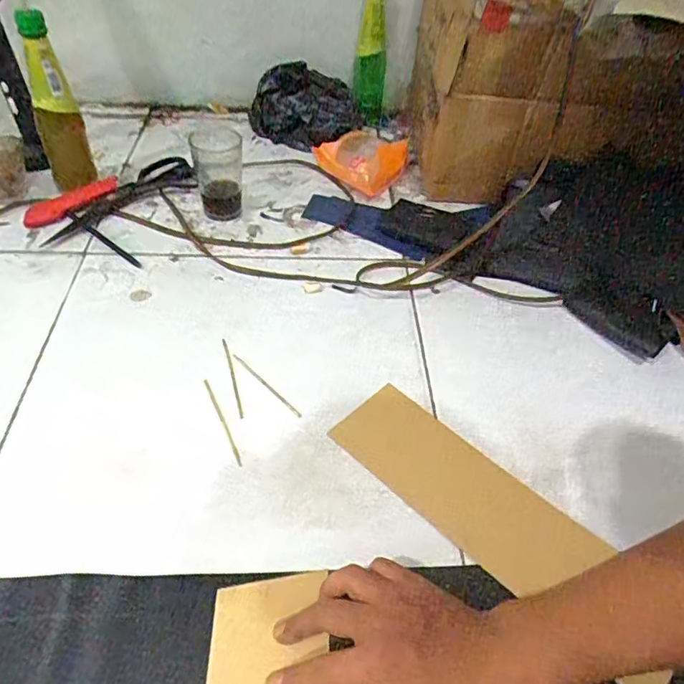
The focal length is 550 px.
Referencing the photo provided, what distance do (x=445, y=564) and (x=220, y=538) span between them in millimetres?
184

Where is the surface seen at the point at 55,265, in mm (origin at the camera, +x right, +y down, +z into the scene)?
(-339, -90, 651)

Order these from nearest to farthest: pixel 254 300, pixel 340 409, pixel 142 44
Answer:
pixel 340 409
pixel 254 300
pixel 142 44

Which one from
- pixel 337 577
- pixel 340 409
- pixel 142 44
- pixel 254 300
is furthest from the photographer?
pixel 142 44

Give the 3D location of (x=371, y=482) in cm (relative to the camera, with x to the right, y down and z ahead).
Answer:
(2.6, 12.4, 48.5)

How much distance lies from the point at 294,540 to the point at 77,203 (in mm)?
518

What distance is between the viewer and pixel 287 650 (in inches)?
15.56

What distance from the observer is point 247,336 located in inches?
23.13

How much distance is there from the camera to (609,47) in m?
0.48

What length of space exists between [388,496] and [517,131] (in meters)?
0.57

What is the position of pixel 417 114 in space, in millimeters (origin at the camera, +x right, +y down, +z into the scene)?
(115, -346, 836)

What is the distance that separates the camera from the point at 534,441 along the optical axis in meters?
0.53

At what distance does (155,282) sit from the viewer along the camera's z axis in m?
0.64

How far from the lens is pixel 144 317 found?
1.996 ft

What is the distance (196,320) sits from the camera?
601 millimetres

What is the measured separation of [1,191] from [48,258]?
144 millimetres

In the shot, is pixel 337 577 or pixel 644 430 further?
pixel 644 430

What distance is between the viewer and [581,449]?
51.8cm

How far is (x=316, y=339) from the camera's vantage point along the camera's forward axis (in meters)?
0.60

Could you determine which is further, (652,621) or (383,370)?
(383,370)

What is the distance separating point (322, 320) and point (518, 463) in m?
0.26

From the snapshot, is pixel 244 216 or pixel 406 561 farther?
pixel 244 216

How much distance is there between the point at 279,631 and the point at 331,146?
0.64 meters
